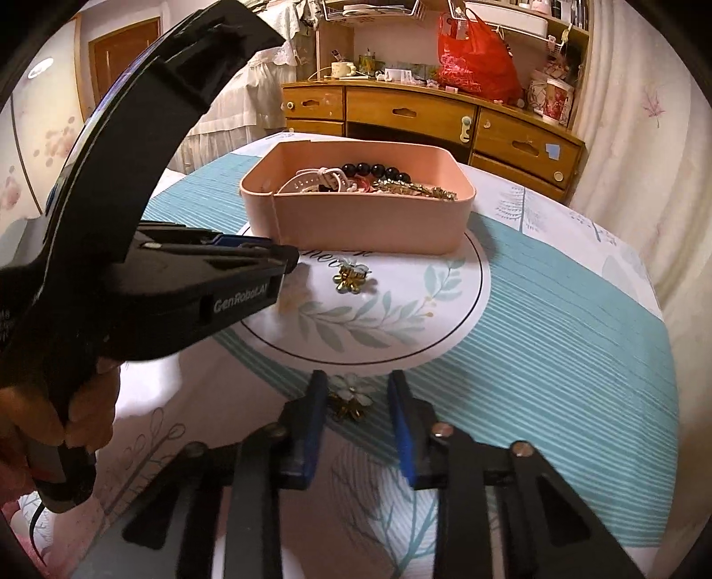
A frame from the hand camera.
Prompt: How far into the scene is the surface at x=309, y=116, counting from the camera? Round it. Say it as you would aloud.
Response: Ninety-three centimetres.

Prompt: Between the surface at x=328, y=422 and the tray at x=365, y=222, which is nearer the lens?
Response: The surface at x=328, y=422.

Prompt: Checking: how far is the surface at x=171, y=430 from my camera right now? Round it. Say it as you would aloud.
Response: Eleven centimetres.

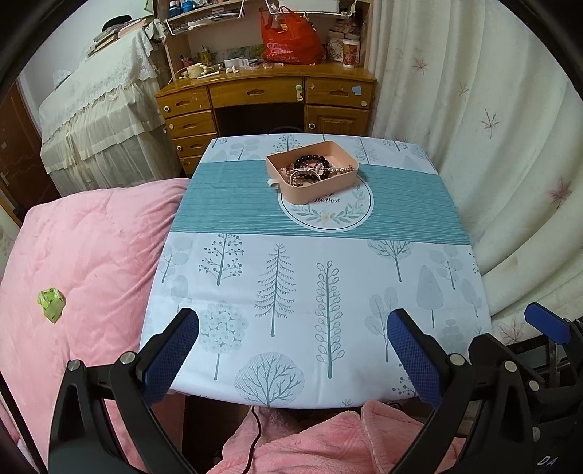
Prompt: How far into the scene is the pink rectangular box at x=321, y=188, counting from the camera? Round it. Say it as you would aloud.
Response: Forty-four centimetres.

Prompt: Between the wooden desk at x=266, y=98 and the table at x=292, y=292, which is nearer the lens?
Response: The table.

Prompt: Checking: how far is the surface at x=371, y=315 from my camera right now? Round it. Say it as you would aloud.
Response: Thirty-three centimetres.

